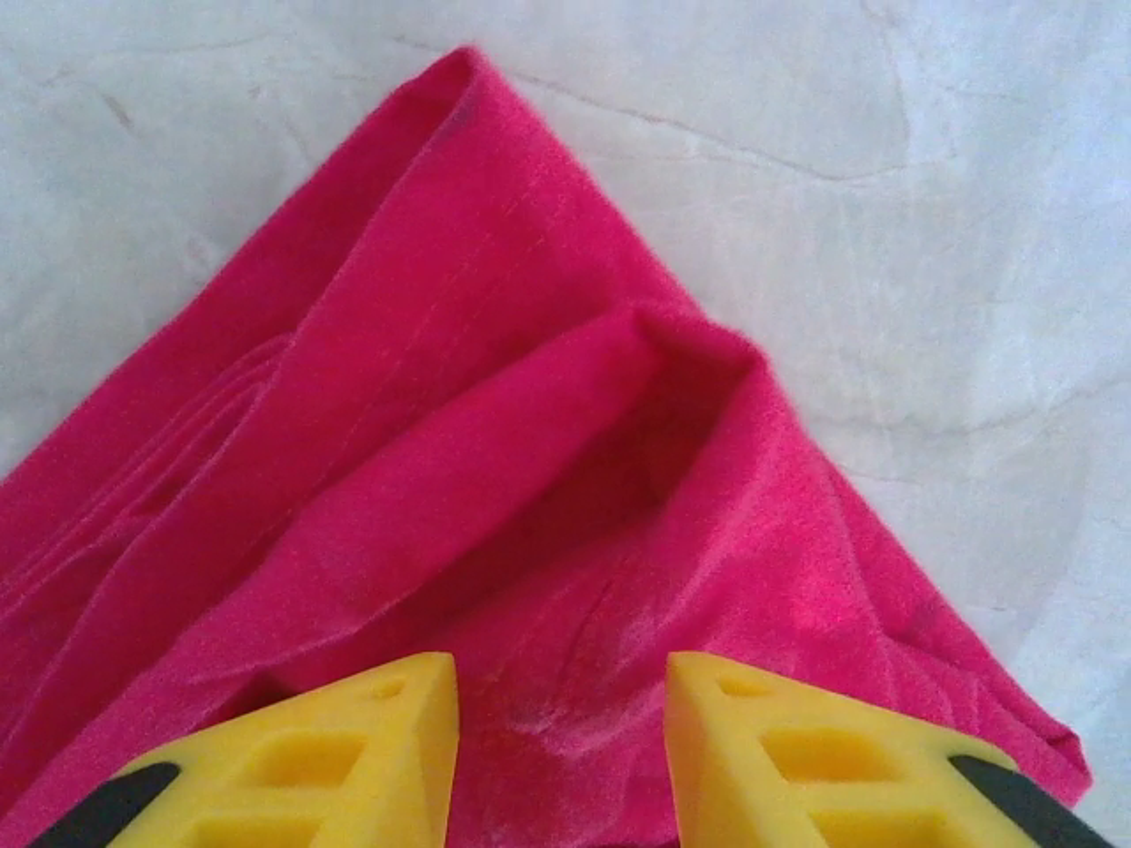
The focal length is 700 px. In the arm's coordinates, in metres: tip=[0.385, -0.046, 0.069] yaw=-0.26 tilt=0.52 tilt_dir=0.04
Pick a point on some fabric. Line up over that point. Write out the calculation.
Fabric: pixel (442, 423)
Spot straight below the gripper: (464, 574)
Gap right in the picture ≈ -0.002 m
Gap up in the picture ≈ 0.027 m
Picture right, in the arm's axes = (cos(yaw), sin(yaw)) = (cos(-0.26), sin(-0.26)) = (0.966, -0.257)
Picture up, in the arm's axes = (-sin(yaw), cos(yaw)) = (0.257, 0.966)
Move = gap right * picture right + gap up * picture up = -0.002 * (0.966, -0.257) + 0.027 * (0.257, 0.966) = (0.005, 0.027) m
Goal = tip + move = (0.385, -0.046) + (0.005, 0.027) = (0.390, -0.019) m
Length of the move = sqrt(0.005^2 + 0.027^2) = 0.027 m
Lined up already (within 0.02 m)? 0.027 >= 0.02, so no
